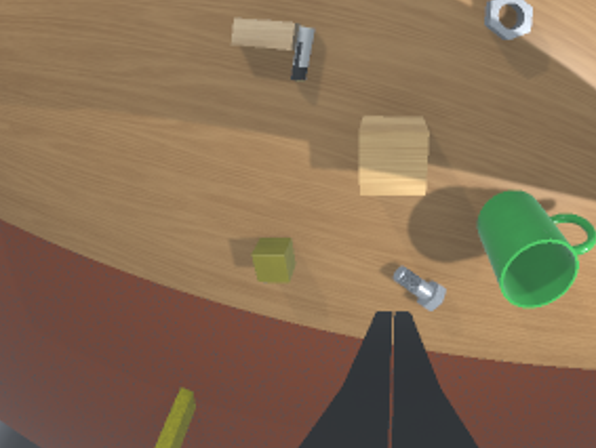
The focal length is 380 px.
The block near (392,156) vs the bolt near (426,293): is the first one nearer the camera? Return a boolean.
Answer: True
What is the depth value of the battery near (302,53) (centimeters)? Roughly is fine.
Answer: 32 cm.
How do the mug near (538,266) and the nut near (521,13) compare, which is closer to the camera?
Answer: The nut.
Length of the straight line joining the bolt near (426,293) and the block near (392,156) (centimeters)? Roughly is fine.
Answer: 18 cm.
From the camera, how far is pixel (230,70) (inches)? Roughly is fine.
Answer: 14 in.
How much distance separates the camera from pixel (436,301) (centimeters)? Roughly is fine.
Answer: 39 cm.
